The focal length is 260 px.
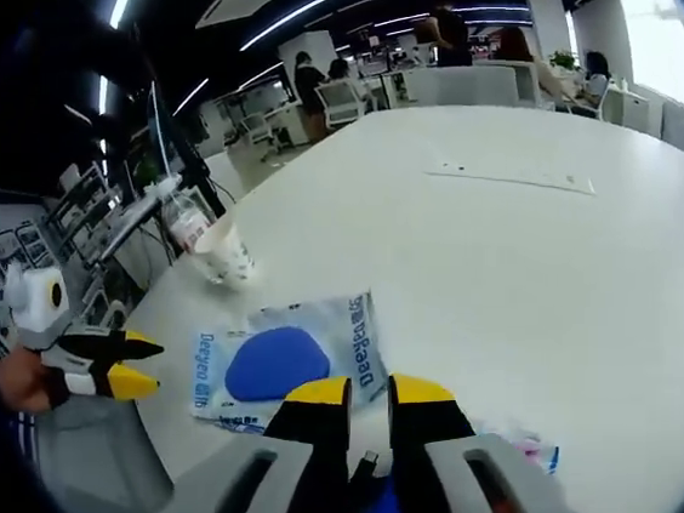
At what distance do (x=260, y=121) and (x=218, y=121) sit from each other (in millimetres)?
1126

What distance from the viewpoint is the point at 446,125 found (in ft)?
1.933

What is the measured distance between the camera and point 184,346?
0.940 feet

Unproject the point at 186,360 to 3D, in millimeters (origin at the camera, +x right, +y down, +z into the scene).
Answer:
(-204, 132, 266)

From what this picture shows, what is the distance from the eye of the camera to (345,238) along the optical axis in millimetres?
342

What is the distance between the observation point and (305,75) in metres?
2.816

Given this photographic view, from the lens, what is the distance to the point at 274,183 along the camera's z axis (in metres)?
0.622

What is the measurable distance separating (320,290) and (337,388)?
196mm

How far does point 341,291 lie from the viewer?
10.68 inches

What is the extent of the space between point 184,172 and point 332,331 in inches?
24.40

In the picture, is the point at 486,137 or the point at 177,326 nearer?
the point at 177,326

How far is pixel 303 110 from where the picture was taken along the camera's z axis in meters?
3.375

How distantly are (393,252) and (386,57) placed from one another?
3594 mm

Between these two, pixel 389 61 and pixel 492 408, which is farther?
pixel 389 61

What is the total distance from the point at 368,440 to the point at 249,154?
4.981m

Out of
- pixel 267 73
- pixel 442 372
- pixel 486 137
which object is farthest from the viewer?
pixel 267 73

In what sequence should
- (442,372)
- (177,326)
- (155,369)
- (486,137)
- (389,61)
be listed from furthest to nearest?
(389,61), (486,137), (177,326), (155,369), (442,372)

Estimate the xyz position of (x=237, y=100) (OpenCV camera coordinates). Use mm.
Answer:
(-2203, -3186, 4213)

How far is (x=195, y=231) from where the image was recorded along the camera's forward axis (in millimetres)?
312

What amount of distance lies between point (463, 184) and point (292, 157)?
12.198 ft

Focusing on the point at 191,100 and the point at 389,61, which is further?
the point at 191,100

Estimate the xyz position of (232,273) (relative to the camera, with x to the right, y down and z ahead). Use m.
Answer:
(-0.141, 0.021, 0.307)

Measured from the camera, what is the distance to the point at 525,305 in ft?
0.594
